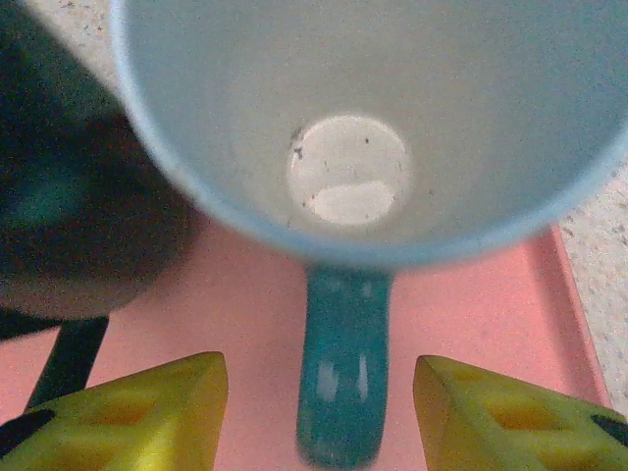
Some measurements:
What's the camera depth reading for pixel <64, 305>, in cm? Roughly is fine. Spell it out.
Nine centimetres.

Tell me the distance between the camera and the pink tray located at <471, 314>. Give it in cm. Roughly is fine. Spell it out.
Fifteen centimetres.

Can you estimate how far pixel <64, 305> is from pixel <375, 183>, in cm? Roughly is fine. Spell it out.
Eleven centimetres.

